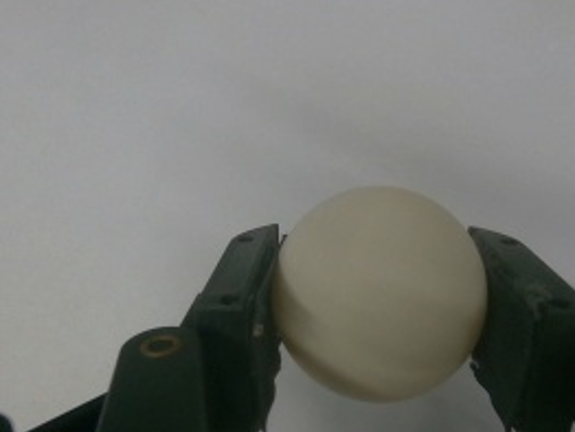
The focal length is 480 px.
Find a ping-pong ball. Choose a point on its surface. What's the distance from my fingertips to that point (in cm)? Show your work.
Where the fingertips would meet: pixel (361, 268), depth ≈ 11.2 cm
Ping-pong ball: pixel (378, 277), depth ≈ 8.1 cm
Ahead = object depth − fingertip depth = 8.1 − 11.2 = -3.1 cm
Right of the fingertips ≈ 0.0 cm
Down from the fingertips ≈ 0.0 cm
Total distance = √(ahead² + right² + down²) = √((-3.1)² + 0.0² + 0.0²) = 3.1 cm
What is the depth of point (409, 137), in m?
0.177
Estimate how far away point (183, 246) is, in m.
0.169
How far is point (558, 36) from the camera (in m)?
0.187
